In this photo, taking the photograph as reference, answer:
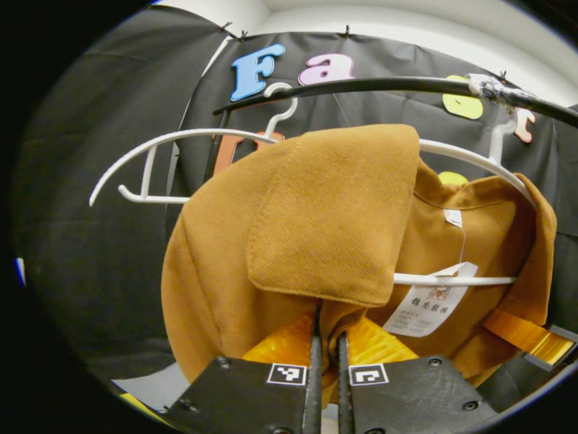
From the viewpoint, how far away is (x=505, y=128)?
0.227 ft

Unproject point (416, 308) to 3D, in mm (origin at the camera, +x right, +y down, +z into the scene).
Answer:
(77, 68, 108)

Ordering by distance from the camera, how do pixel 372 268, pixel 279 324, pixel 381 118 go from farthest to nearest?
pixel 381 118 > pixel 279 324 > pixel 372 268

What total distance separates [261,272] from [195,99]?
89.6 cm

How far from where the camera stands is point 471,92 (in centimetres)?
7.7

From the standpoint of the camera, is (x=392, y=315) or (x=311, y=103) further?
(x=311, y=103)

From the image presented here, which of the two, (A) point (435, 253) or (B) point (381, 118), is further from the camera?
(B) point (381, 118)

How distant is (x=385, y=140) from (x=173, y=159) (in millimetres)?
860

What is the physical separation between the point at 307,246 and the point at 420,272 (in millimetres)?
84

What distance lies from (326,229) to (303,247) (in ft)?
0.034

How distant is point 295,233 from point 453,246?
0.103m

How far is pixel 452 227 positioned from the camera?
0.105 metres

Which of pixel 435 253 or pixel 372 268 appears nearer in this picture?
pixel 372 268

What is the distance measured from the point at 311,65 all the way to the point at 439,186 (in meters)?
0.754

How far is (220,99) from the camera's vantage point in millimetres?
675

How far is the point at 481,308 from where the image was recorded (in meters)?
0.103

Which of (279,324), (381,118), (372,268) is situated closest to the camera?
(372,268)

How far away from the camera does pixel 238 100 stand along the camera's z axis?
66.1 centimetres

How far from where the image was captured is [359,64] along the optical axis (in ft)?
1.764

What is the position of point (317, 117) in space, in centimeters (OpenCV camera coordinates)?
(7.2, -35.1, 60.7)

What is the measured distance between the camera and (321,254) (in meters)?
0.070

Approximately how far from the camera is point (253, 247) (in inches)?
2.99

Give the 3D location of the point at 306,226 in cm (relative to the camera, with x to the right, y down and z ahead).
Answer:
(0.6, 0.3, 7.4)
